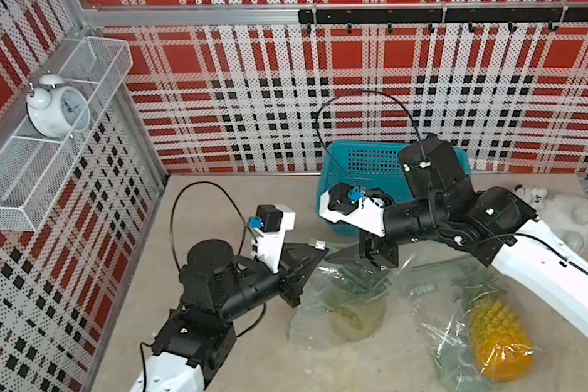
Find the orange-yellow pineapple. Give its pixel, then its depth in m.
(503, 339), 0.826 m
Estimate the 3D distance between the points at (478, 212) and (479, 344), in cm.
41.0
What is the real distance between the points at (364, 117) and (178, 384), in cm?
80.7
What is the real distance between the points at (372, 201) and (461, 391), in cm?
49.7
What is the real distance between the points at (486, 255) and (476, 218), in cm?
4.7
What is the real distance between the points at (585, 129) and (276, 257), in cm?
91.6
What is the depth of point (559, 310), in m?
0.500
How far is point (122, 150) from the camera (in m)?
1.106
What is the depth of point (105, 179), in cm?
102.7
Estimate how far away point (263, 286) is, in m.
0.646
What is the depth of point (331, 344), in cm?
89.7
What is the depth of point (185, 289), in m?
0.567
